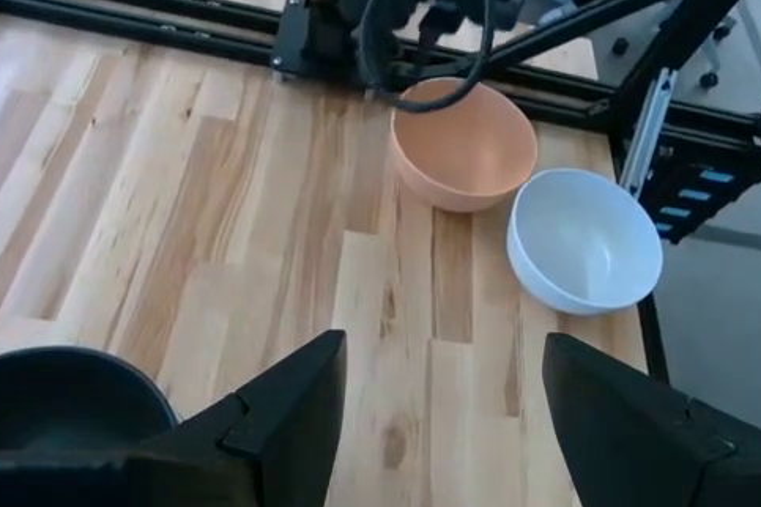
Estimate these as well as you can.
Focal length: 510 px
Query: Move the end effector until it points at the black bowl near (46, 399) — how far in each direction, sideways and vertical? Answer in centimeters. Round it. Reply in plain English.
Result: Before approaching the black bowl near (46, 399), the arm must first move 21 centimeters to the left and 11 centimeters down.
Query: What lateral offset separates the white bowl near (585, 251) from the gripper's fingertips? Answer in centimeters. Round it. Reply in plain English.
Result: For the fingers to line up with the white bowl near (585, 251), the hand should shift 17 centimeters to the right.
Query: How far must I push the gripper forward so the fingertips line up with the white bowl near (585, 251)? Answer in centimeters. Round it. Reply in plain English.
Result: The forward offset of the white bowl near (585, 251) from the gripper's fingertips along the gripper's pointing direction is 40 centimeters.
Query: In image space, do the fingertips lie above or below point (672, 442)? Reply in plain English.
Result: The fingertips appear above point (672, 442) in the picture.
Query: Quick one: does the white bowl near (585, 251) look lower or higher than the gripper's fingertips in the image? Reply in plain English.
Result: The white bowl near (585, 251) is higher in the image.
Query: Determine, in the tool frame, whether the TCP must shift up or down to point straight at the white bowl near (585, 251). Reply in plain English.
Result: To aim directly at the white bowl near (585, 251), the end effector must shift, in its own frame, down.
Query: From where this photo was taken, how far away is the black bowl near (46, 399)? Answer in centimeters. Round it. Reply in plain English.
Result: The camera's distance to the black bowl near (46, 399) comes out to 28 centimeters.
